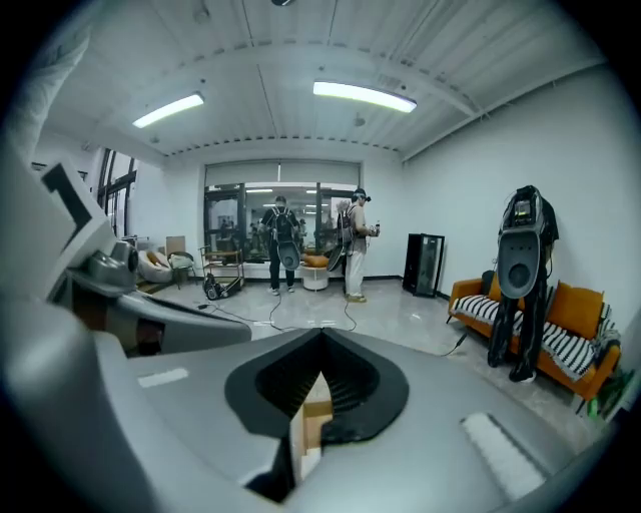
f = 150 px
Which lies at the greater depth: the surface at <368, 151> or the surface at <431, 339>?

The surface at <368, 151>.

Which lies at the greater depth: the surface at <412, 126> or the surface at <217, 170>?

The surface at <217, 170>.

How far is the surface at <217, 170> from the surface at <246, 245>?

173 cm.

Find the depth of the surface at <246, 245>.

284 cm.

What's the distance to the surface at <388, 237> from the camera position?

297 cm.

